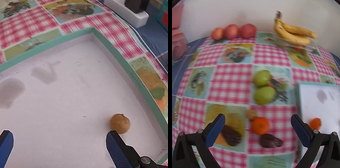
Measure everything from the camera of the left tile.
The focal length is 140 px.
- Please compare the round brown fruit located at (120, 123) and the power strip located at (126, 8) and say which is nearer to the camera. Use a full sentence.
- Comparing the round brown fruit located at (120, 123) and the power strip located at (126, 8), the smaller distance from the camera belongs to the round brown fruit.
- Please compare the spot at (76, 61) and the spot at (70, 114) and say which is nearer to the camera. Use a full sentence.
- Comparing the spot at (76, 61) and the spot at (70, 114), the smaller distance from the camera belongs to the spot at (70, 114).
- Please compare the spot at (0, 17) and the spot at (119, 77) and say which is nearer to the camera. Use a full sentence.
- Comparing the spot at (0, 17) and the spot at (119, 77), the smaller distance from the camera belongs to the spot at (119, 77).
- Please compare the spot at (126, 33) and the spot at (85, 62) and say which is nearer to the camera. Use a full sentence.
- Comparing the spot at (126, 33) and the spot at (85, 62), the smaller distance from the camera belongs to the spot at (85, 62).
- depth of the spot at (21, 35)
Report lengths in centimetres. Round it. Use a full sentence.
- The z-distance from the camera to the spot at (21, 35) is 24 centimeters.
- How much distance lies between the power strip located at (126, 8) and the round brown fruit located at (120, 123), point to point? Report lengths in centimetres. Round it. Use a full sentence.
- Between the power strip located at (126, 8) and the round brown fruit located at (120, 123), the distance is 25 centimeters.
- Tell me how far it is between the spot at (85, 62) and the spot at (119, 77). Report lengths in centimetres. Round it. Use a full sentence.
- The spot at (85, 62) and the spot at (119, 77) sit about 6 centimeters from each other.
